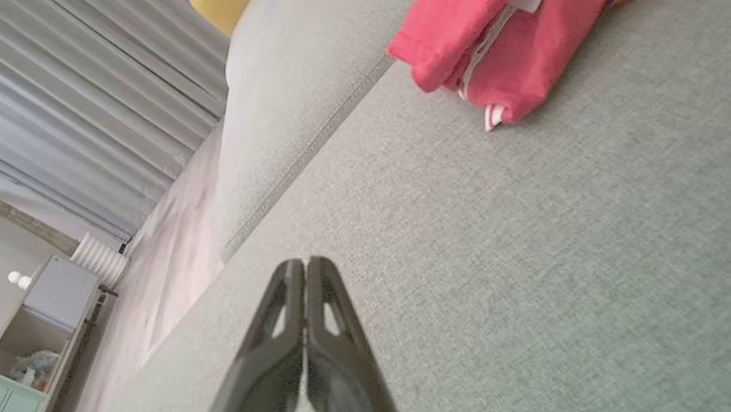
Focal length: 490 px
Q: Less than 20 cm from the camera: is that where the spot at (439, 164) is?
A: no
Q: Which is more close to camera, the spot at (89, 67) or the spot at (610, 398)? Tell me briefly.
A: the spot at (610, 398)
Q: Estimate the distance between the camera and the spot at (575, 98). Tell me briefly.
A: Somewhere near 22.0 cm.
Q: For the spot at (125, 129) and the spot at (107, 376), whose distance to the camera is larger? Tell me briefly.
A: The spot at (125, 129), I'd say.
